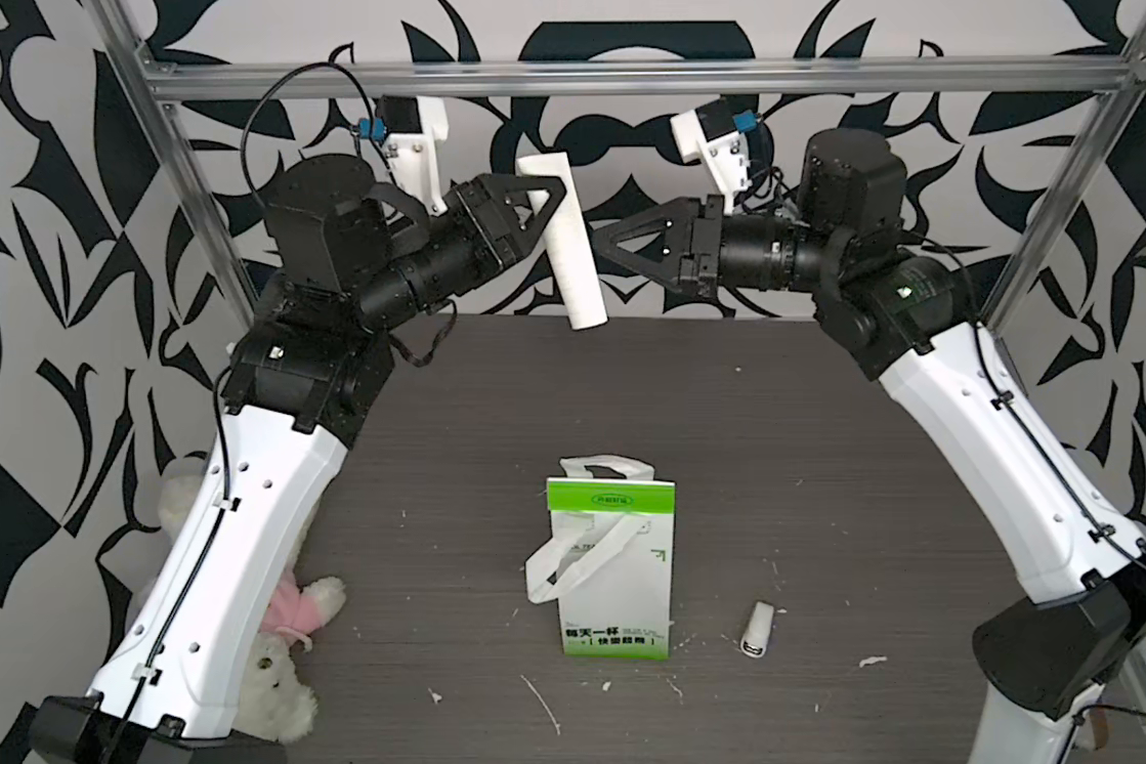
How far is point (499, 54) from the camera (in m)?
0.939
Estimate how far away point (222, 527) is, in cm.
43.2
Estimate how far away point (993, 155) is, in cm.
105.5
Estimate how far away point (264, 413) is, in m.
0.460
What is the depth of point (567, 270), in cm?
61.8
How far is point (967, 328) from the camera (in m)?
0.520
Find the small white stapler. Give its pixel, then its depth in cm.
(756, 638), 87.8 cm
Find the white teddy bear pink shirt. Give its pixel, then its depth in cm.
(277, 695), 79.9 cm
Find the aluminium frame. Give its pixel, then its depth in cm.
(1141, 73), 91.5 cm
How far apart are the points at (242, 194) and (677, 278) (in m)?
0.777
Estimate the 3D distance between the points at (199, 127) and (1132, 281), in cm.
119.7
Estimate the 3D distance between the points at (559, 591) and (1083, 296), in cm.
83.5
